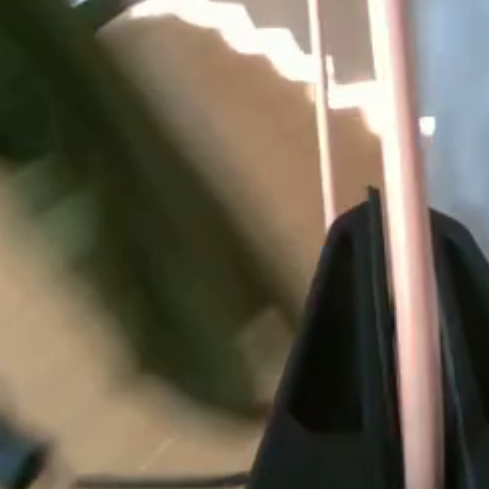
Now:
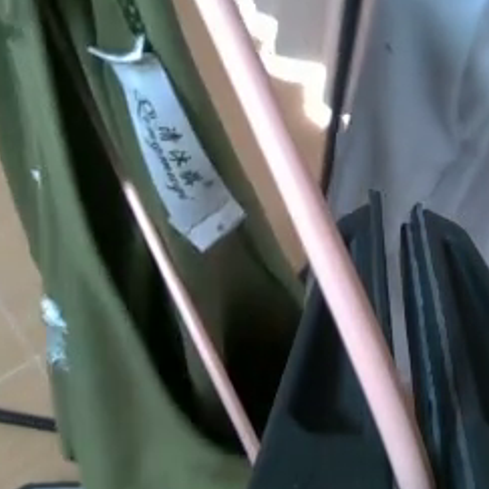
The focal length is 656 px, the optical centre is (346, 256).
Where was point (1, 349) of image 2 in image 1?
[155, 420]
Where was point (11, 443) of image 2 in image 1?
out of view
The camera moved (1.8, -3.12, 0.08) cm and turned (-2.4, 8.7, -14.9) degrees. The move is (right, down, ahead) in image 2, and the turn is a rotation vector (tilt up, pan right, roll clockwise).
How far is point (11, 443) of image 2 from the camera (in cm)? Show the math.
In image 1: out of view, so can't triangulate
Estimated depth ≈ 107.2 cm
